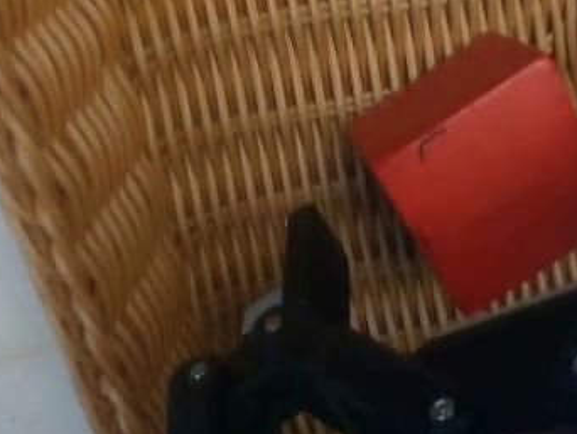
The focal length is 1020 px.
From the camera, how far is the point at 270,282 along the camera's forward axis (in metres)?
0.308

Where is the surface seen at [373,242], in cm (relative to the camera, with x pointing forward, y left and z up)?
(30.6, -2.5, -0.7)

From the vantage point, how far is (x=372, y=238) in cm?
30.5

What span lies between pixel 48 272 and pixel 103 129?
0.043 metres

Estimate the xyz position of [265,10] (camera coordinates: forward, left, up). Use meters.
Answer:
(0.286, 0.006, 0.056)

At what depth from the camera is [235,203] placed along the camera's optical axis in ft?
0.990

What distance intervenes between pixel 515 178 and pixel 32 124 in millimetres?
113

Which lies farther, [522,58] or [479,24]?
[479,24]

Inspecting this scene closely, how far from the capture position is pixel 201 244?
305mm

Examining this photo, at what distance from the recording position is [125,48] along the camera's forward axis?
0.287m

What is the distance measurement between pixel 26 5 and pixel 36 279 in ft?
0.206

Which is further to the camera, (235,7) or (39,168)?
(235,7)

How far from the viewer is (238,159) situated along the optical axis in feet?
0.976

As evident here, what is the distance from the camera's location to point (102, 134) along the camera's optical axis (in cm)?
26.9

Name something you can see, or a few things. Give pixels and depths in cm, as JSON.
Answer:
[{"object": "red cube", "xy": [493, 171], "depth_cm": 24.6}]

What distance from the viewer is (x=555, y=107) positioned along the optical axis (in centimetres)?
24.1
